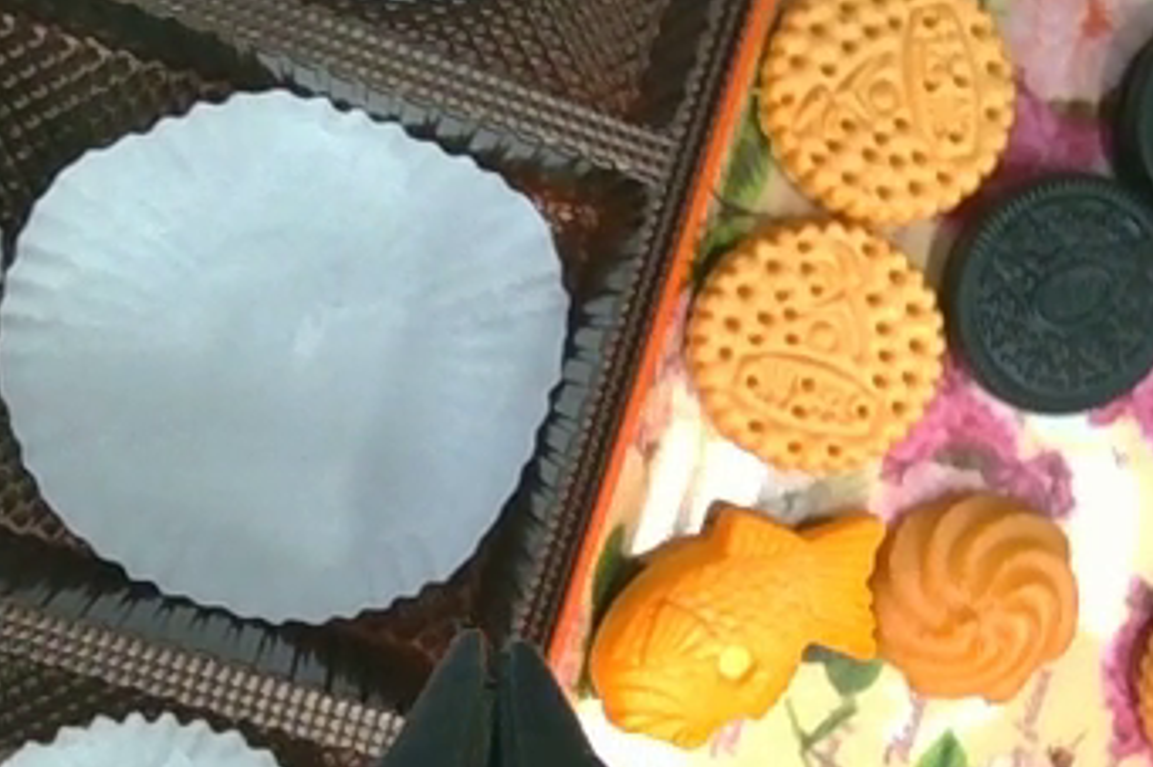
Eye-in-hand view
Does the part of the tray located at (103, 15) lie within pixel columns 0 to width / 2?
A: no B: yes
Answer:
B
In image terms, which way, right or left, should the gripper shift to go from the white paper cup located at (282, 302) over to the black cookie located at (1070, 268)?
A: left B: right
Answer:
B
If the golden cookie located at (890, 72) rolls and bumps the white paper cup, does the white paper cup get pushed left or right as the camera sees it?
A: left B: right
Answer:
A
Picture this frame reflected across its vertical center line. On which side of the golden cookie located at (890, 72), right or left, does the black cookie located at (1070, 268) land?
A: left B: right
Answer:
A
